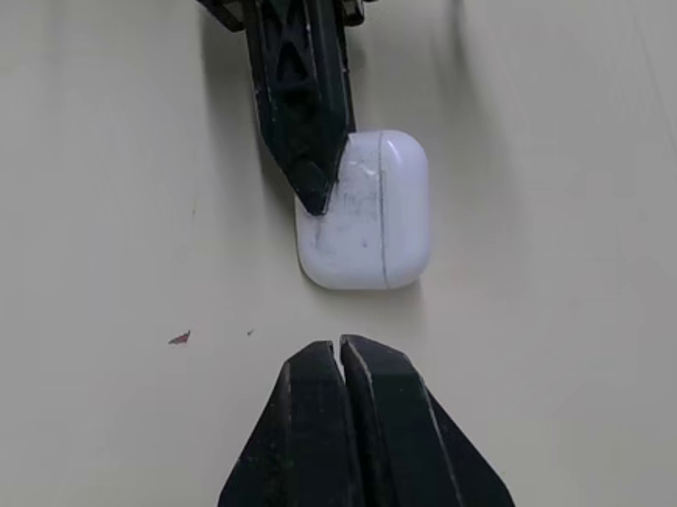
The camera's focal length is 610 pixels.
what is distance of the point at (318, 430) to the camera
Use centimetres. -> It's 7 centimetres away.
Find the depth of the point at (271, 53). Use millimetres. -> Roughly 199 millimetres.
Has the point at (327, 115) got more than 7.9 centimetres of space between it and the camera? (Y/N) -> Y.
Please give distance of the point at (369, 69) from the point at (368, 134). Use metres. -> 0.05 metres or so.
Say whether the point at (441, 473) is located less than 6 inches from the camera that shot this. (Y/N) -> Y.
